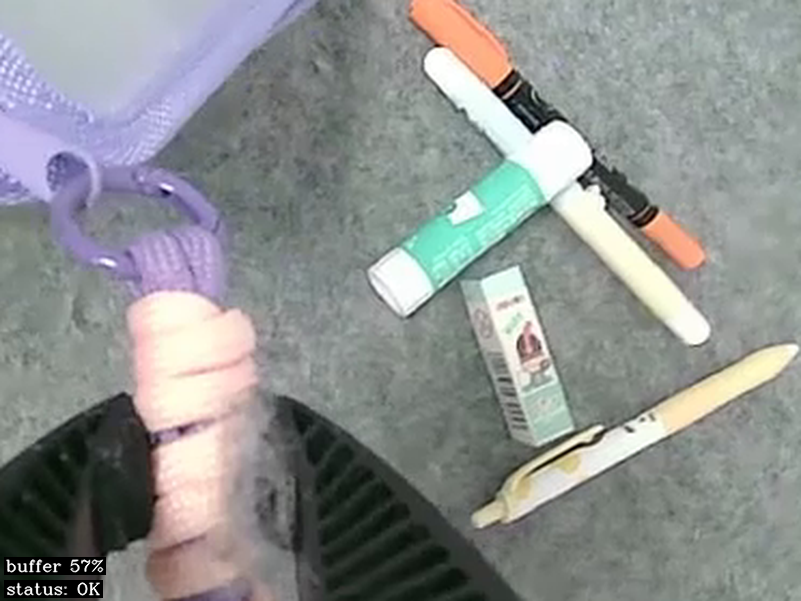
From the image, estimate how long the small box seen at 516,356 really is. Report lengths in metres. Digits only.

0.058

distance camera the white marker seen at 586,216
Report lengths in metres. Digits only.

0.336

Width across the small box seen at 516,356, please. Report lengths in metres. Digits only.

0.021

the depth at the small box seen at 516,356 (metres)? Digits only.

0.318

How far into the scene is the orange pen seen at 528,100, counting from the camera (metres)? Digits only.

0.331

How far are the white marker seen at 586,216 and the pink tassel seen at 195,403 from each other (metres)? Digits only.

0.248

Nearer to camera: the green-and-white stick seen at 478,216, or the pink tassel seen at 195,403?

pink tassel

